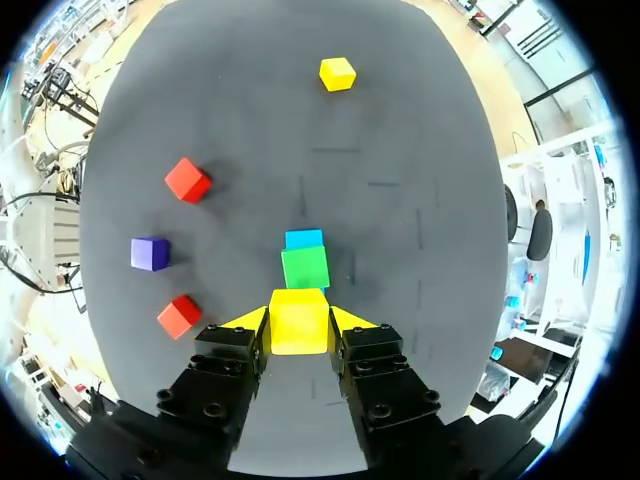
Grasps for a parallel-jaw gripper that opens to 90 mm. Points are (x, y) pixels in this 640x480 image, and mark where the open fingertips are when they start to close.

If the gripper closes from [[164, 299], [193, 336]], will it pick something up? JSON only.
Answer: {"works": true}

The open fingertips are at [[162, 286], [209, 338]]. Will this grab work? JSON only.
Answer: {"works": true}

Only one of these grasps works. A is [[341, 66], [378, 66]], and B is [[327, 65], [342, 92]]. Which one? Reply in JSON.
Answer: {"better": "B", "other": "finger_hits_object"}

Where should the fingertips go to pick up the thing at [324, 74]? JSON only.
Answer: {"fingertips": [[312, 78], [356, 77]]}

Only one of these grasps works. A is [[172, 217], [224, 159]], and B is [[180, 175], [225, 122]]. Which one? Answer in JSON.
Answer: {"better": "A", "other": "finger_hits_object"}

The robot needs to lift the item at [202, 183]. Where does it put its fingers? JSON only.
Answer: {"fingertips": [[168, 207], [211, 152]]}

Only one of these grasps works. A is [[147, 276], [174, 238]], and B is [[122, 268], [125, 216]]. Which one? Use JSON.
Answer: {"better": "A", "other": "misses"}

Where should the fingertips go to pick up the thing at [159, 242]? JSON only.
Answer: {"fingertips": [[139, 280], [174, 219]]}

